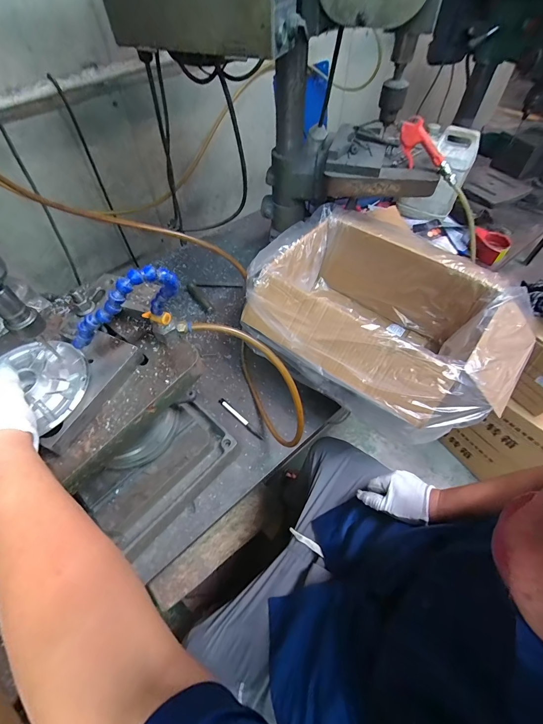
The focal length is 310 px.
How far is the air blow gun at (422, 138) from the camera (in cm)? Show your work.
Edges: (412, 117), (452, 187)
Actual size ~ 18.7 cm
Size in the image = sqrt((452 - 412)**2 + (187 - 117)**2) = 81 px
Depth = focal length * actual size / size in the image = 310 * 18.7 / 81 = 71.6 cm
